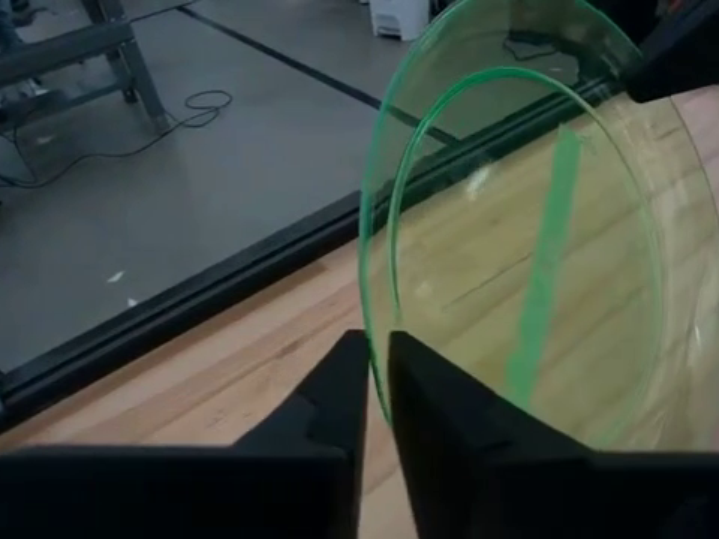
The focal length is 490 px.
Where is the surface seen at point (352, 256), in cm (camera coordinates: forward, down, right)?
(40.8, -1.1, -0.6)

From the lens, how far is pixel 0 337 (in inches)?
58.84

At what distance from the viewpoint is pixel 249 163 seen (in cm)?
214.0

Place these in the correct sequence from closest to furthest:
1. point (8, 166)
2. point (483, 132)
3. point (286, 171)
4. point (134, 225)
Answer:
1. point (483, 132)
2. point (134, 225)
3. point (286, 171)
4. point (8, 166)

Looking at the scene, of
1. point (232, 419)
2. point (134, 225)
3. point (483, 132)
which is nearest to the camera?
point (483, 132)

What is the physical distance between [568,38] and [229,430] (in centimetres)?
27.1

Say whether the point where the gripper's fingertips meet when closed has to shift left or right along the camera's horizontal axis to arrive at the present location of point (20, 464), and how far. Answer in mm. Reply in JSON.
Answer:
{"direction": "left", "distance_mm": 29}

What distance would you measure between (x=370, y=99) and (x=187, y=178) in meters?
1.03

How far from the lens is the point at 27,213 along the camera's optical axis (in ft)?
6.59

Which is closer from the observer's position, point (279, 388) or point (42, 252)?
point (279, 388)

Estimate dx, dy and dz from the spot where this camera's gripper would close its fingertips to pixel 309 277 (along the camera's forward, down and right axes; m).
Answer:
(0.286, -0.013, -0.047)

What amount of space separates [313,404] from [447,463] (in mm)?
21

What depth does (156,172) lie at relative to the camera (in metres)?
2.15

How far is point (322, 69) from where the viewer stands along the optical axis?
2.87 m

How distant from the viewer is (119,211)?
1959mm

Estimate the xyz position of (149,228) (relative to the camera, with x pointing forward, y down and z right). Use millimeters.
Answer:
(1853, -160, -822)

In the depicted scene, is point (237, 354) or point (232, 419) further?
point (237, 354)

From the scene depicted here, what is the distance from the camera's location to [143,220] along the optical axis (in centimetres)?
189.1

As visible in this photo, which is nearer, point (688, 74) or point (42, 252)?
point (688, 74)

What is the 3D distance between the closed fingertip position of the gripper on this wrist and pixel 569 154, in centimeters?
10.1

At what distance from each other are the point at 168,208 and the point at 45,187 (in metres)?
0.71

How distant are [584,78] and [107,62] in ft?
10.33

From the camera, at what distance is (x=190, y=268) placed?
1.67 m

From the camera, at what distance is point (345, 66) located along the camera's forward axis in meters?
2.88

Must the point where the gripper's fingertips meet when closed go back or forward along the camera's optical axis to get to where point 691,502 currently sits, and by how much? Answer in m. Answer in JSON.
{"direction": "back", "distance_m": 0.073}

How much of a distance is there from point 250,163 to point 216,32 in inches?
78.07

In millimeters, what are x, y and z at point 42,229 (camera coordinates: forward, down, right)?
(1906, -161, -1290)
